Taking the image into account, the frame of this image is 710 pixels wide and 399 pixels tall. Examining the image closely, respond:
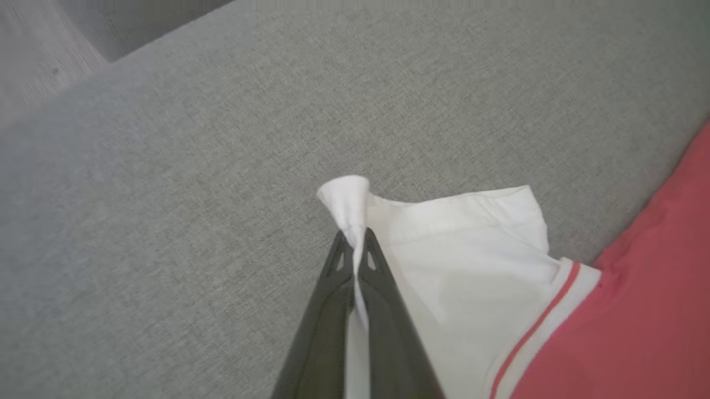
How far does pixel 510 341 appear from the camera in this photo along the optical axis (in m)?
0.124

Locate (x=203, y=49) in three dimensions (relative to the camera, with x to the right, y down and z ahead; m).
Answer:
(-0.086, -0.093, 0.151)

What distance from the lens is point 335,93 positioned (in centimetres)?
14.7

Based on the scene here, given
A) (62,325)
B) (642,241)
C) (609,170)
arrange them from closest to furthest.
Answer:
1. (62,325)
2. (642,241)
3. (609,170)

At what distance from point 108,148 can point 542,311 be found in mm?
228

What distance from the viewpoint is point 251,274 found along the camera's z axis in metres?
0.125

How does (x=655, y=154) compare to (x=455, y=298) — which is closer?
(x=455, y=298)

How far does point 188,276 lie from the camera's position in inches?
4.79

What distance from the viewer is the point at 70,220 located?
0.123 meters

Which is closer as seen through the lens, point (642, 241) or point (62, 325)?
point (62, 325)

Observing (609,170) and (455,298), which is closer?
(455,298)

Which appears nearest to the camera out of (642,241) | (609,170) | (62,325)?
(62,325)

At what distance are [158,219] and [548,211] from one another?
20.0 centimetres

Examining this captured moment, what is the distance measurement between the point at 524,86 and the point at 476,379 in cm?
16.3

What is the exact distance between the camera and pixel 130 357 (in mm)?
114

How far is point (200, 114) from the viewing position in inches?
5.49

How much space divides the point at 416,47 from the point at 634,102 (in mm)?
151

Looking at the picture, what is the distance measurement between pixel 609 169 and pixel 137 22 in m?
0.411

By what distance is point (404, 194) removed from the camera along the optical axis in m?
0.138

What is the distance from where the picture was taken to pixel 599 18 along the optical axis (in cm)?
18.0

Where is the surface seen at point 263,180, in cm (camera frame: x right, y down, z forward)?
(-4.5, -1.5, 13.3)

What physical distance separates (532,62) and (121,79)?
24.1 centimetres

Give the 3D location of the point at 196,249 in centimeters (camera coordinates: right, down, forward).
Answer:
(-7.3, 1.8, 12.4)
